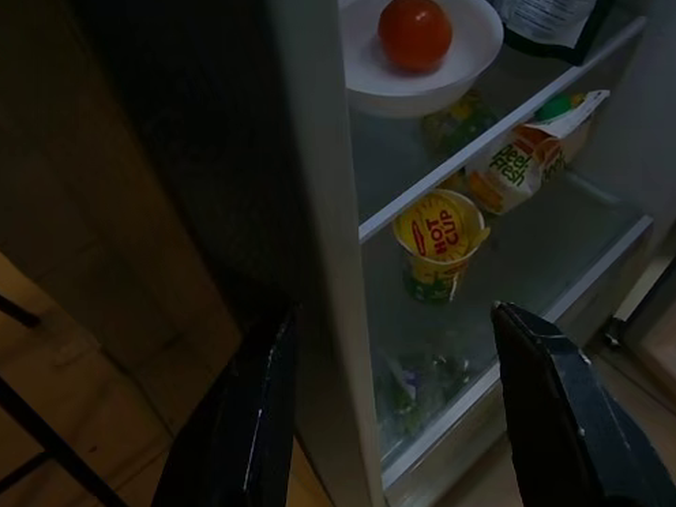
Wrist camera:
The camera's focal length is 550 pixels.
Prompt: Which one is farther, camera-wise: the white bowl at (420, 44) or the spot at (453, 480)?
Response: It would be the spot at (453, 480).

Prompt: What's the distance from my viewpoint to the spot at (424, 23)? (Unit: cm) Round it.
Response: It's roughly 45cm from the lens.

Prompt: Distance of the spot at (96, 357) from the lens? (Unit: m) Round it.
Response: 1.03m or so.

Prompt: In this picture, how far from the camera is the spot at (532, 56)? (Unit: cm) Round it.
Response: Somewhere near 52cm.

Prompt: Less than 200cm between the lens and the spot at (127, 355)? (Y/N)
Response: Y

